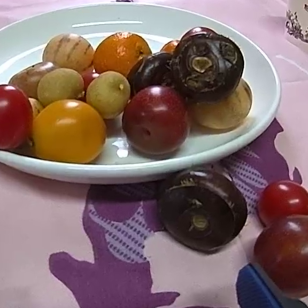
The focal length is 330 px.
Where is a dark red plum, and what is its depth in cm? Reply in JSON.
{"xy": [155, 120], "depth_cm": 17.4}
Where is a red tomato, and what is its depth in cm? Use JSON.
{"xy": [4, 116], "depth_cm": 15.2}
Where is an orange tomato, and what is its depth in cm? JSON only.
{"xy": [69, 130], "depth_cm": 16.8}
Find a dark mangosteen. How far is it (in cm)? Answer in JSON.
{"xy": [208, 61], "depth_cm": 17.0}
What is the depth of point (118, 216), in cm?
17.2
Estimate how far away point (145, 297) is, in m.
0.142
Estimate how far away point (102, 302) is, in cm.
14.0
